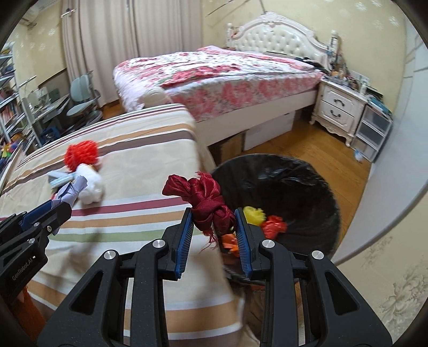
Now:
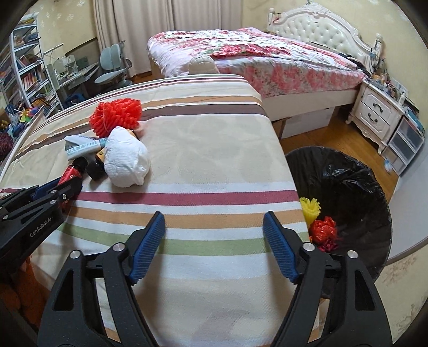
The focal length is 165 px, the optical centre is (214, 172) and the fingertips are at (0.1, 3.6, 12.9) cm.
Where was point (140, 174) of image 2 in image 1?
[96, 195]
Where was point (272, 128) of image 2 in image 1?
[192, 148]
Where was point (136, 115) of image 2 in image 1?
[94, 153]
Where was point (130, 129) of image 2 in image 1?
[91, 164]
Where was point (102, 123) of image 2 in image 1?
[72, 161]
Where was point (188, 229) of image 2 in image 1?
[125, 226]
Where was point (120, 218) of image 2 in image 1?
[86, 224]
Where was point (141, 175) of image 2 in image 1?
[97, 195]
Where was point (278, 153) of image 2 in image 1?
[191, 168]
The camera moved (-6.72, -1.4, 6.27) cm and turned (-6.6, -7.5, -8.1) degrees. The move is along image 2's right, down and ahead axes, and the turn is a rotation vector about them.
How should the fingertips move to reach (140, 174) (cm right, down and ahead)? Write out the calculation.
In image 1: (96, 195)
Lens distortion: too large to triangulate
Depth by eye ≈ 13.0 cm
Right of the camera ≈ -6.3 cm
Down from the camera ≈ 0.2 cm
Offset = (right, down, depth) − fingertips = (-6.3, 0.2, 13.0) − (0.1, 3.6, 12.9) = (-6.4, -3.4, 0.1) cm
If I closed now, would that point be between the fingertips? no
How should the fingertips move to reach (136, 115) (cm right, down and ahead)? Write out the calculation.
In image 1: (94, 153)
Lens distortion: too large to triangulate
Depth by eye ≈ 17.6 cm
Right of the camera ≈ -9.5 cm
Down from the camera ≈ -6.9 cm
Offset = (right, down, depth) − fingertips = (-9.5, -6.9, 17.6) − (0.1, 3.6, 12.9) = (-9.6, -10.5, 4.7) cm
If I closed now, would that point be between the fingertips? no
